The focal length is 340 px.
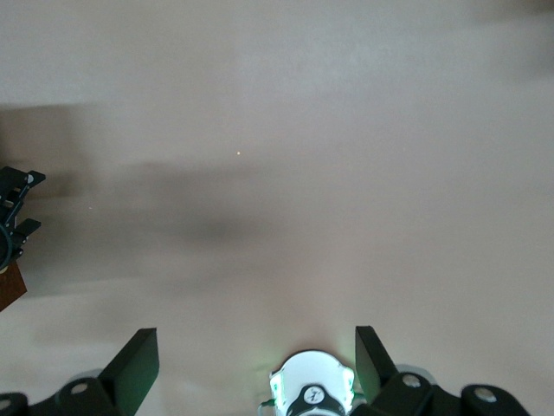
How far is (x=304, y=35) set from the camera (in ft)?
1.826

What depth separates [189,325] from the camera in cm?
72.9

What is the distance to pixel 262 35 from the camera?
558 mm

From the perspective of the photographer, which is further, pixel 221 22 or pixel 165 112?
pixel 165 112

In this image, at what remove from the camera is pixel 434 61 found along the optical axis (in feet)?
1.852

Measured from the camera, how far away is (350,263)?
2.225 feet

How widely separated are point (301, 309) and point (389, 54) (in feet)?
1.697

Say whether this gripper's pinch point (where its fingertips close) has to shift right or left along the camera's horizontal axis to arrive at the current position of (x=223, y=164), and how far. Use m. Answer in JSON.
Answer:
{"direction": "left", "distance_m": 0.092}

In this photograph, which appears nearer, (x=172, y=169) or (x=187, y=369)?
(x=172, y=169)

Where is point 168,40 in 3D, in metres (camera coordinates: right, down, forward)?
(-0.188, -0.286, 0.563)

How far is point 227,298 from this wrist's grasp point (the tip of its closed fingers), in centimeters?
56.7

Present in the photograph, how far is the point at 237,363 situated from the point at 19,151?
0.619 m

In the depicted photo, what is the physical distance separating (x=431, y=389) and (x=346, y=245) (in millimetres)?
574

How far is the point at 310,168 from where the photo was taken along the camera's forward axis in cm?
62.3

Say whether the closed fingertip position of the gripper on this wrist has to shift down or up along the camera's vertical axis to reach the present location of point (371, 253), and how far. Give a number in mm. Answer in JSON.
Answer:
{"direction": "down", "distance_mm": 28}

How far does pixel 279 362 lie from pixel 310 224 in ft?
1.108

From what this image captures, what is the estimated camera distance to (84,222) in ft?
2.176

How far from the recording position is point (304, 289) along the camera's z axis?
2.288ft

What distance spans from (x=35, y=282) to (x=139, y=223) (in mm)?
278

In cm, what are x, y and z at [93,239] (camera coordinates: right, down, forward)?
(-37.6, 6.1, 67.4)

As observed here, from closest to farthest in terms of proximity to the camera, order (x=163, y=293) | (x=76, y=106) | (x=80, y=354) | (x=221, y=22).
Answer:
(x=221, y=22) < (x=76, y=106) < (x=163, y=293) < (x=80, y=354)

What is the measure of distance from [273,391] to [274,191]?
17.96 inches

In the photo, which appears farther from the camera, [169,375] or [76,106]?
[169,375]

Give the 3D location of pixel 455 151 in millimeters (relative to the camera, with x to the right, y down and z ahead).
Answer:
(322, -106, 608)

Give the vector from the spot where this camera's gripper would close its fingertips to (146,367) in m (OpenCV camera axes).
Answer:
(-0.044, 0.005, -0.026)

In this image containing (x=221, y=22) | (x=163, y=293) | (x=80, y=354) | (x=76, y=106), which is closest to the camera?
(x=221, y=22)

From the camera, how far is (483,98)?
580 mm
